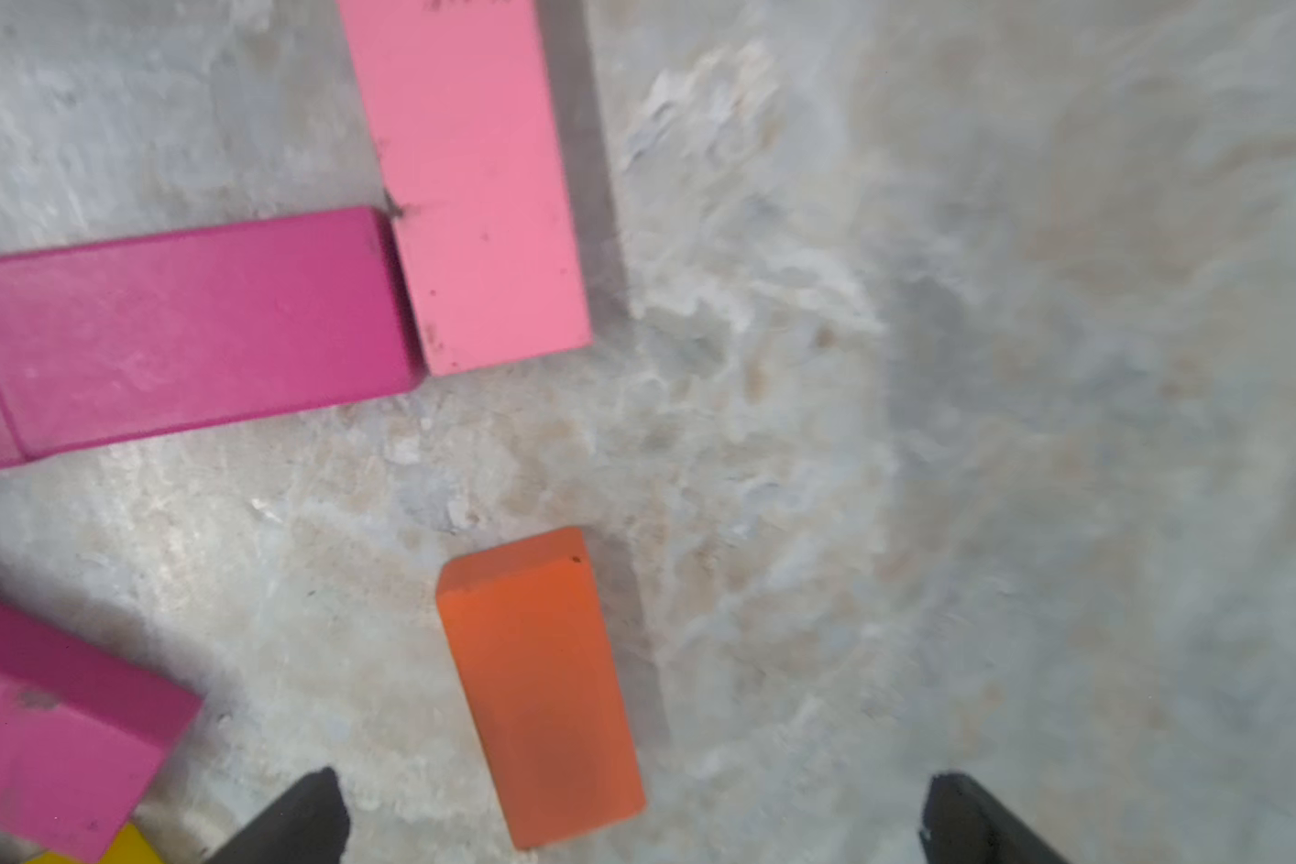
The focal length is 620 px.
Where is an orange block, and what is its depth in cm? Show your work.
Location: (540, 689)
Edge pixels: (503, 545), (585, 834)
Apparent span = sqrt((585 - 503)**2 + (834 - 545)**2) = 300 px
Physical span ~ 6.2 cm
Distance from the camera = focal length * physical span / apparent span = 620 * 6.2 / 300 = 12.8 cm
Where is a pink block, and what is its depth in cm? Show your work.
Location: (462, 148)
Edge pixels: (374, 143), (554, 116)
Apparent span = sqrt((554 - 374)**2 + (143 - 116)**2) = 182 px
Physical span ~ 2.7 cm
Distance from the camera = focal length * physical span / apparent span = 620 * 2.7 / 182 = 9.2 cm
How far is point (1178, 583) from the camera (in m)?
0.166
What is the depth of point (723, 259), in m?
0.121
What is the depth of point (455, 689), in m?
0.135
